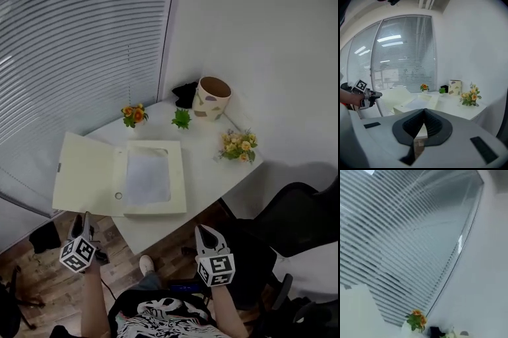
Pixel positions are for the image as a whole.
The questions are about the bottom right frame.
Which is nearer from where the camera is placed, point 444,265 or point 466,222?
point 444,265

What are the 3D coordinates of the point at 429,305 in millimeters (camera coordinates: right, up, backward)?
(53, -334, -713)

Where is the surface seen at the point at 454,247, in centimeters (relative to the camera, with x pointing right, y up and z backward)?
(22.2, 5.5, -88.0)

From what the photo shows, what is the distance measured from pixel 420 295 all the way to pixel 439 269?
8.61 inches

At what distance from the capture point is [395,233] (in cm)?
53.8

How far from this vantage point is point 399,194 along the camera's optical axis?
21.71 inches

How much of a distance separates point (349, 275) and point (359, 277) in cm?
4.7

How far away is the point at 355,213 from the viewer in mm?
404

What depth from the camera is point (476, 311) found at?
2.563ft

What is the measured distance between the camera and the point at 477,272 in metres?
0.945

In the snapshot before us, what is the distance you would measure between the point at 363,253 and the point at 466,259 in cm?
77.0

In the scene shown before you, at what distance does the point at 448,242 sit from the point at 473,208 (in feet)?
1.625

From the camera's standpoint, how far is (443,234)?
786 mm

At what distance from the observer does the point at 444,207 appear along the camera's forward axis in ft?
2.579

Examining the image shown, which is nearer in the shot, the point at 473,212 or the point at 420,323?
the point at 420,323

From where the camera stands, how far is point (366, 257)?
43.9cm

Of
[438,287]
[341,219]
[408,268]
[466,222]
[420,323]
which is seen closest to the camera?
[341,219]

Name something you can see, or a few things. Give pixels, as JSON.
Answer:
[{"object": "lid", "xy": [355, 326]}]
